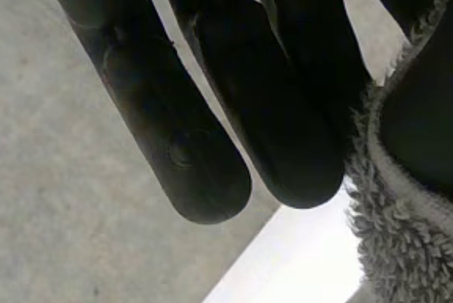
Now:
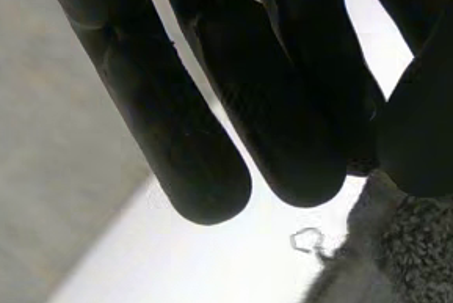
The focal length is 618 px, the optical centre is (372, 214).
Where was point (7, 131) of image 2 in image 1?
out of view
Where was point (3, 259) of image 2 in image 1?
out of view
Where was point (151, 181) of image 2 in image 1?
out of view
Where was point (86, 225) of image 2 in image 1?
out of view
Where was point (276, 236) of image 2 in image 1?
out of view
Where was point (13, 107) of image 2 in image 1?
out of view
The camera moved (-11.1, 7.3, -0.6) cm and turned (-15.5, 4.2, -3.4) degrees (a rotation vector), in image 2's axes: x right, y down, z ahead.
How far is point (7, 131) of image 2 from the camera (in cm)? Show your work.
Match in image 1: out of view, so can't triangulate
Depth by eye ≈ 60.7 cm
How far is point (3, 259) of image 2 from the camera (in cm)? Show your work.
Match in image 1: out of view, so can't triangulate
Depth by eye ≈ 64.3 cm
